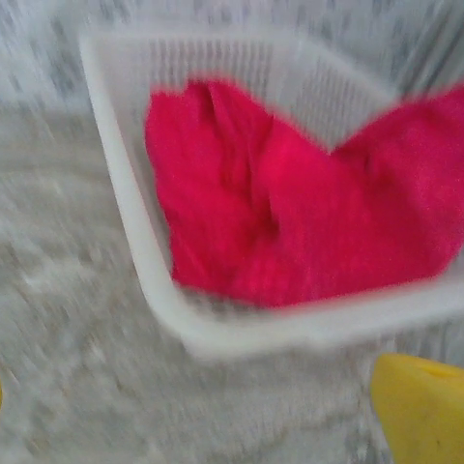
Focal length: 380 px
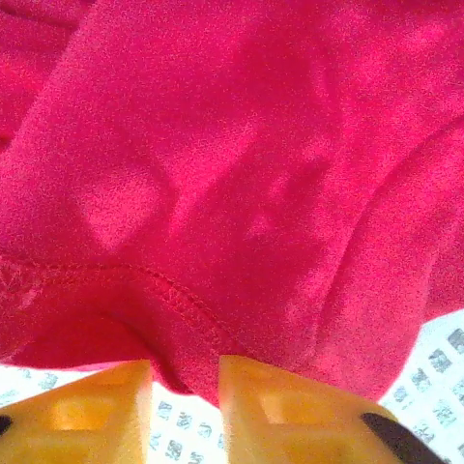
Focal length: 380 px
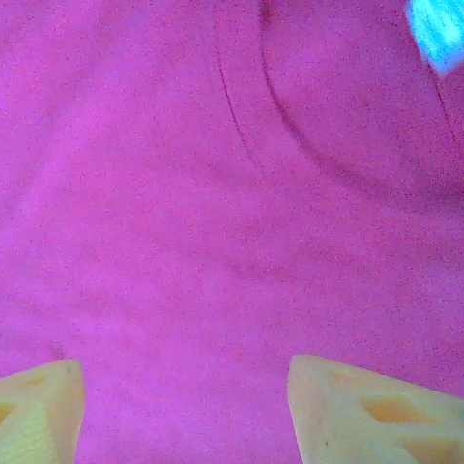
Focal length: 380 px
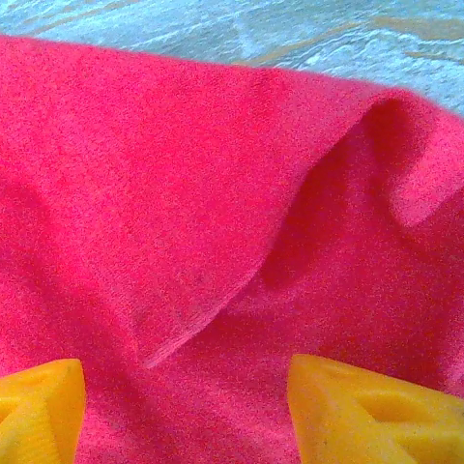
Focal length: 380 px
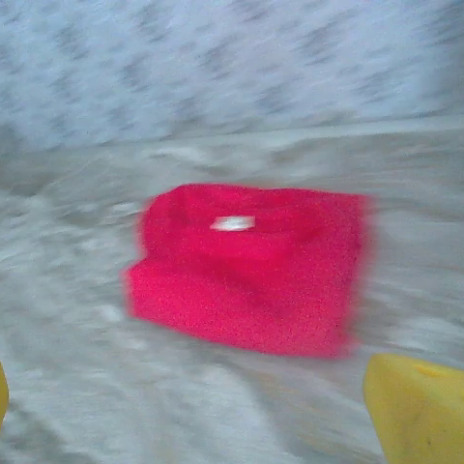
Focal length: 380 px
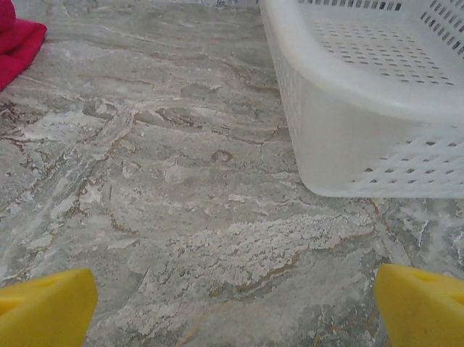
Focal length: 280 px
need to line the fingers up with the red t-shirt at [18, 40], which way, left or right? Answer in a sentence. With respect to the fingers, the red t-shirt at [18, 40] is located on the left.
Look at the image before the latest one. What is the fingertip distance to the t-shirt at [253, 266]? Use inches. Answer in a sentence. From the fingertips, the distance to the t-shirt at [253, 266] comes to 11.2 inches.
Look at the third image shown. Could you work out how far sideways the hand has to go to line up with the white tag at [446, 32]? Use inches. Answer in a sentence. The left-right offset of the white tag at [446, 32] with respect to the end effector is 3.9 inches to the right.
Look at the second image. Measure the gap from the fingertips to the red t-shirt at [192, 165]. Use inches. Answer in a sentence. Distance from the claw tips to the red t-shirt at [192, 165] is estimated at 2.1 inches.
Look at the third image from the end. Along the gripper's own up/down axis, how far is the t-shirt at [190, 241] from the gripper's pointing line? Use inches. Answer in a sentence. For the arm to point straight at the t-shirt at [190, 241], its up/down shift in the gripper's own frame is 0.9 inches up.
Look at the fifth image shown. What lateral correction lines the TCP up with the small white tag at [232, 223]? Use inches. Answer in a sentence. For the fingers to line up with the small white tag at [232, 223], the hand should shift 2.1 inches to the right.
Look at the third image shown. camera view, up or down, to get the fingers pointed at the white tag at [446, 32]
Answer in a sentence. To line up on the white tag at [446, 32], the camera view shows the gripper should go up.
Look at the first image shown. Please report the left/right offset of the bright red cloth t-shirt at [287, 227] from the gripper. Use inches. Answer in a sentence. The lateral move that lines the hand up with the bright red cloth t-shirt at [287, 227] is 2.6 inches to the right.
